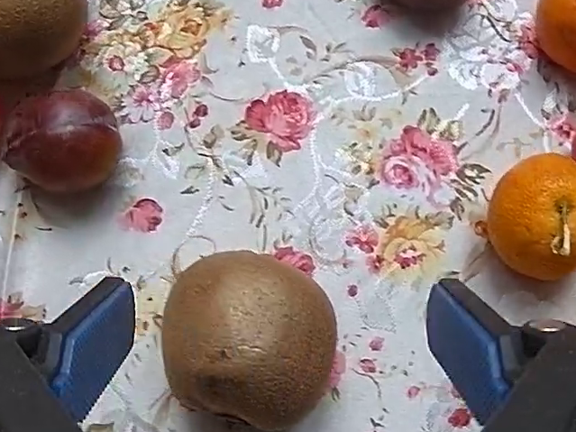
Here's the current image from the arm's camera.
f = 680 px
Sorting detections by x ascending, would the plum come before or after an object sitting exactly at the image centre?
before
Cropping slivers off the image's lower edge, which object is lost sooner, the brown kiwi or the plum?
the brown kiwi
To stop the plum from being pushed sideways into the brown kiwi, which side of the plum should a stopper go on, left or right, as the camera sees it?
right
If y counts upward from the bottom of the image, does min(y of the plum, y of the brown kiwi) equal the y of the plum?
no
